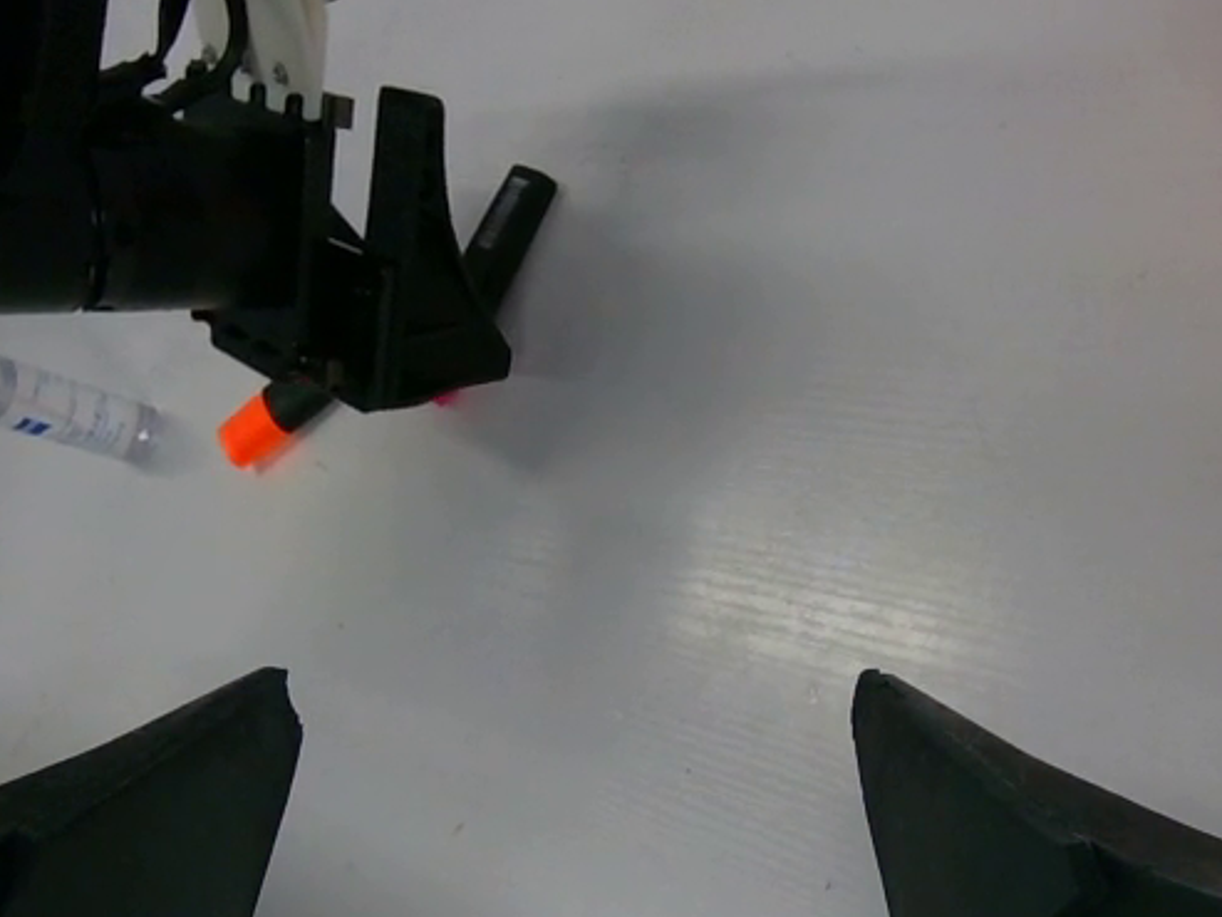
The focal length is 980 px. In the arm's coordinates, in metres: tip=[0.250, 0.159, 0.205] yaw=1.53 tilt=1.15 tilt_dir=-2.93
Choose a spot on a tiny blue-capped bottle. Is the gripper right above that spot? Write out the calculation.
Tiny blue-capped bottle: at (13, 392)
Spot straight below the gripper: (881, 740)
Error right in the picture ~ -0.360 m
Error up in the picture ~ 0.155 m
Picture right, in the arm's axes = (cos(yaw), sin(yaw)) = (cos(1.53), sin(1.53)) = (0.041, 0.999)
Picture up, in the arm's axes = (-sin(yaw), cos(yaw)) = (-0.999, 0.041)
Move = error right * picture right + error up * picture up = -0.360 * (0.041, 0.999) + 0.155 * (-0.999, 0.041) = (-0.170, -0.353) m
Goal = tip + move = (0.250, 0.159) + (-0.170, -0.353) = (0.080, -0.194) m
Distance to move = sqrt((-0.170)**2 + (-0.353)**2) = 0.392 m
Lined up (within 0.02 m)? 0.392 >= 0.02, so no
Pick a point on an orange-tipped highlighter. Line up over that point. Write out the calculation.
Orange-tipped highlighter: at (263, 427)
Spot straight below the gripper: (881, 740)
Error right in the picture ~ -0.266 m
Error up in the picture ~ 0.142 m
Picture right, in the arm's axes = (cos(yaw), sin(yaw)) = (cos(1.53), sin(1.53)) = (0.041, 0.999)
Picture up, in the arm's axes = (-sin(yaw), cos(yaw)) = (-0.999, 0.041)
Move = error right * picture right + error up * picture up = -0.266 * (0.041, 0.999) + 0.142 * (-0.999, 0.041) = (-0.153, -0.260) m
Goal = tip + move = (0.250, 0.159) + (-0.153, -0.260) = (0.097, -0.101) m
Distance to move = sqrt((-0.153)**2 + (-0.260)**2) = 0.302 m
Lined up before the move (within 0.02 m)? 0.302 >= 0.02, so no
